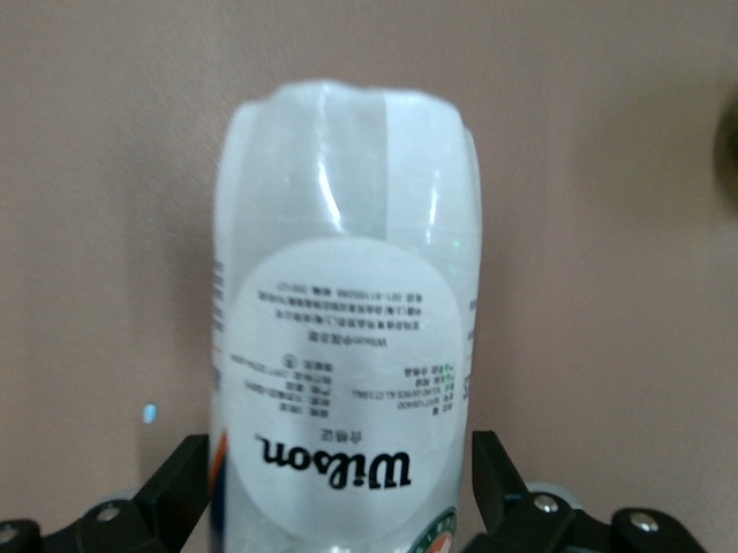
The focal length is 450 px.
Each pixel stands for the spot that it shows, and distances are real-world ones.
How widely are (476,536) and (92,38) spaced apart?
187 millimetres

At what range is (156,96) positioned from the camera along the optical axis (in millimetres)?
154

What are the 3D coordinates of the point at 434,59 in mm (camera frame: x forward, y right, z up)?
(167, 23, 82)

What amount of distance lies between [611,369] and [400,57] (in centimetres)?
15.3

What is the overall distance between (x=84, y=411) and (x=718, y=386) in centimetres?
26.1

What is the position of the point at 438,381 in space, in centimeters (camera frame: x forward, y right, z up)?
(10.7, 1.6, -2.5)

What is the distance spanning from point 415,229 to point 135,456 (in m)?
0.14

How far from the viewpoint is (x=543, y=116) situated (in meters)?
0.17

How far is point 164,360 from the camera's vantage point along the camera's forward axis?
0.16 meters

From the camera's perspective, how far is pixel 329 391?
0.334 ft

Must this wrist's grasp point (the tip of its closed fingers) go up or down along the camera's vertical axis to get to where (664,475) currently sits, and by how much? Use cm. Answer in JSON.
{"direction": "down", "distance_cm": 2.8}

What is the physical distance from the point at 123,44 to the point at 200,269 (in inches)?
3.19

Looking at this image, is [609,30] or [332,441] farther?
[609,30]

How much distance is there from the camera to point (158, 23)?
0.15 m

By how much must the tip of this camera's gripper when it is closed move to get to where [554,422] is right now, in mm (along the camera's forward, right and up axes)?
(23, 87, -1)

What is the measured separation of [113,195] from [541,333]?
170 millimetres

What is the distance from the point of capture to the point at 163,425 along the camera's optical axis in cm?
16.5

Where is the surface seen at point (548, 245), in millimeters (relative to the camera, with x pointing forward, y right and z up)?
(179, 71, 13)

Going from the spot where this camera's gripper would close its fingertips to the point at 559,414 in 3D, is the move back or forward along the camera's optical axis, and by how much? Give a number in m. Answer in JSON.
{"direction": "forward", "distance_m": 0.023}

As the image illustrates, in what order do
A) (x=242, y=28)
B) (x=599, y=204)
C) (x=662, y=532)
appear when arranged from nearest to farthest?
(x=662, y=532), (x=242, y=28), (x=599, y=204)

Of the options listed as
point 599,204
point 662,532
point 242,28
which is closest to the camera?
point 662,532

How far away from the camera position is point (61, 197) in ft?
0.50

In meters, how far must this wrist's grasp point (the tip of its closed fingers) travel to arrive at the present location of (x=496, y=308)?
0.08

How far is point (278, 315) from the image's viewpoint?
102 millimetres

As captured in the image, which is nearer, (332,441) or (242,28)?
(332,441)

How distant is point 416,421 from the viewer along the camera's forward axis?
0.343 feet

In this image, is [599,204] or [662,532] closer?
[662,532]
